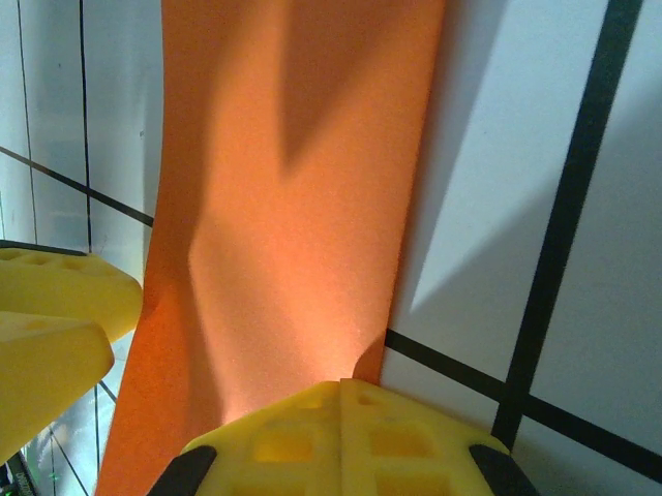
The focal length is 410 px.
[request] How long would a straight line from pixel [361, 82] to the paper at [290, 187] be in metres?
[reply] 0.030
[request] From this vantage point, how far off is the paper at [290, 187] in metres?
[reply] 0.098
[request] What's the depth of pixel [453, 107] in this frame in metres?
[reply] 0.070
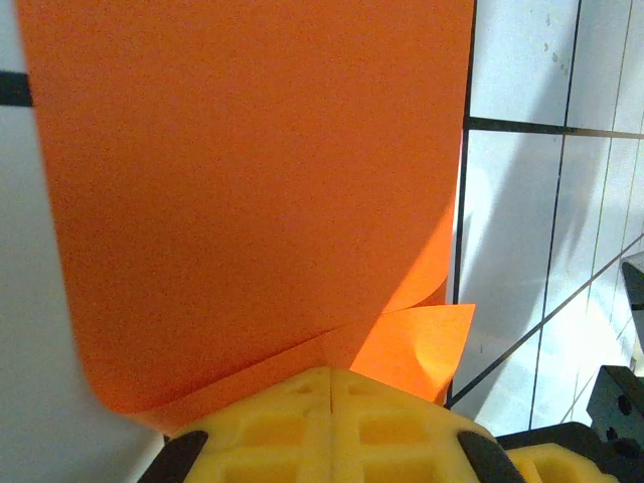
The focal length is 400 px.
[request] How long would a straight line from the sheet at [252, 181] to pixel [275, 222] be in metres?
[reply] 0.010
[request] From this vantage point, how far off is pixel [259, 209] in metres?
[reply] 0.074
[request] What's the depth of the sheet at [252, 181] in this frame in metres?
[reply] 0.072
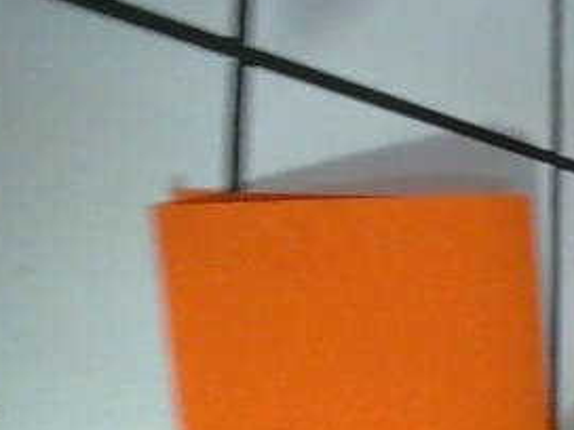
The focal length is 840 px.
[request] How long would a straight line from the paper at [357, 386] to pixel [144, 83] be in metres?
[reply] 0.072
[request] From this vantage point, how far off is the paper at [357, 386] in metres?
[reply] 0.172
[request] What's the depth of pixel [323, 30] in this frame in metres?
[reply] 0.182
